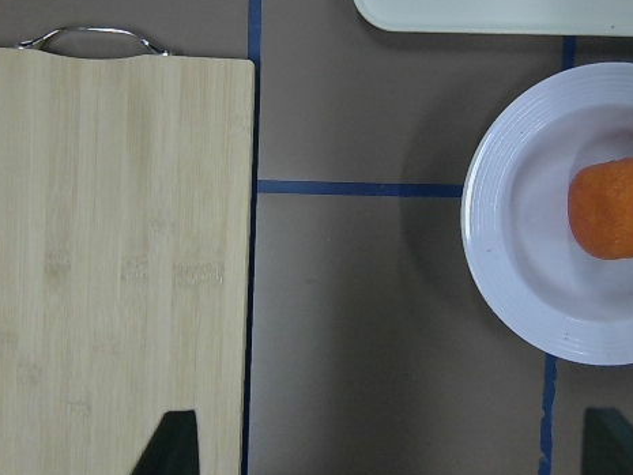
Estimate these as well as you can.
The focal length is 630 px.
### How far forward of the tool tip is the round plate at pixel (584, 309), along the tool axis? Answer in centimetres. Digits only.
31.3

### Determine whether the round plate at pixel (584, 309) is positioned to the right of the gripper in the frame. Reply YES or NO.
YES

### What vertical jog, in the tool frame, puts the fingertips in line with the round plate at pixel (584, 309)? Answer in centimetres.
6.0 down

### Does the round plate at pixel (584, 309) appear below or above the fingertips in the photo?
above

